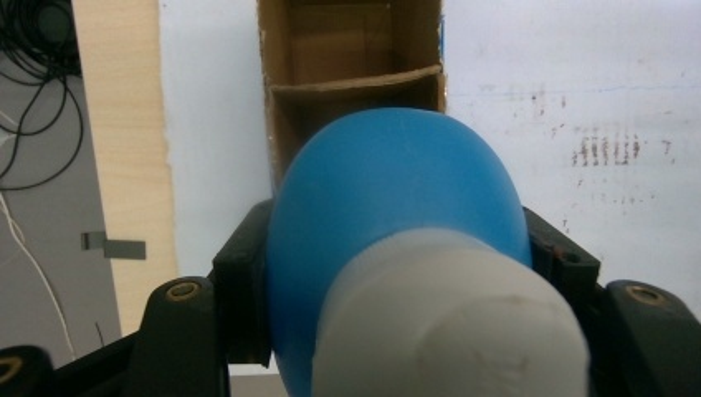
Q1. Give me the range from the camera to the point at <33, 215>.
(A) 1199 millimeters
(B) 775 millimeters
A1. A

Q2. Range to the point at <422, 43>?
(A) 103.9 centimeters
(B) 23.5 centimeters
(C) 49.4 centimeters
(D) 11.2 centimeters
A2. B

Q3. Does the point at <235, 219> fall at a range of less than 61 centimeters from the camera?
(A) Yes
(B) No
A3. A

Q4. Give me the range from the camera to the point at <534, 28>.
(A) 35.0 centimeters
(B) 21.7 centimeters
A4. A

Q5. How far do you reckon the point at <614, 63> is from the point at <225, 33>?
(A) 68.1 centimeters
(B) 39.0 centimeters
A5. B

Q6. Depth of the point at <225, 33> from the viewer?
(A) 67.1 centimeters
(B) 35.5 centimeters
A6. B

